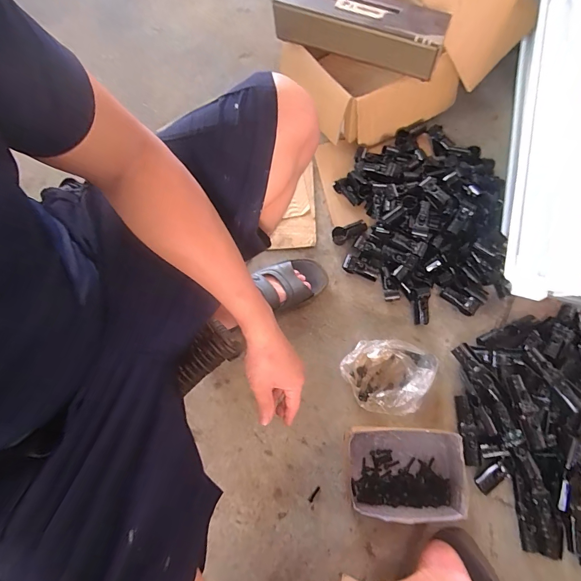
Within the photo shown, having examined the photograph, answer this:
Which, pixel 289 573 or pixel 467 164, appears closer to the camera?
pixel 289 573

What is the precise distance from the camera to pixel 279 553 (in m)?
0.617

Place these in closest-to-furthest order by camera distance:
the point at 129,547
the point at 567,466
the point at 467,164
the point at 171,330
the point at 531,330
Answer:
the point at 129,547, the point at 171,330, the point at 567,466, the point at 531,330, the point at 467,164

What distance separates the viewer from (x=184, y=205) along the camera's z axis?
1.334 ft

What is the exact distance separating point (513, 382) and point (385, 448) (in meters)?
0.277

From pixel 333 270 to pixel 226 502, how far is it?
51.2cm

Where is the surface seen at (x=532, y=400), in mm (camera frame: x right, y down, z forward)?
(455, 206, 612)

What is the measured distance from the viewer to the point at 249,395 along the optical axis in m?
0.739

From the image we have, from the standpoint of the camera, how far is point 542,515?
0.580 meters

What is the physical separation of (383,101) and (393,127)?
7.0cm

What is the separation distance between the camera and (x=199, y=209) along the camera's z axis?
42.0 cm

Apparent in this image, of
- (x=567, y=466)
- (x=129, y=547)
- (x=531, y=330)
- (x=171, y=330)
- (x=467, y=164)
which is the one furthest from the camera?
(x=467, y=164)

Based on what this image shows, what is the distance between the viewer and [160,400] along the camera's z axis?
45.9 centimetres

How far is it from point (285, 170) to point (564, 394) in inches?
24.76

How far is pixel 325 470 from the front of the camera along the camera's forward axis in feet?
2.196

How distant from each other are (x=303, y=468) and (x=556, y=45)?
5.151 ft

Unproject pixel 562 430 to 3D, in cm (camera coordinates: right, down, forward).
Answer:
(50.6, 26.1, 59.9)

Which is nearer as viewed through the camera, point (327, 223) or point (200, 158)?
point (200, 158)

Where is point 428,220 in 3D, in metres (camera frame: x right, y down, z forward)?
(0.304, -0.152, 0.748)

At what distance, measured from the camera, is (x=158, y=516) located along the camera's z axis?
1.317 ft

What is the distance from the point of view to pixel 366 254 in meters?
0.801

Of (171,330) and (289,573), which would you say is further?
(289,573)

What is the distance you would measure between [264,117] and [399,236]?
43.2 cm
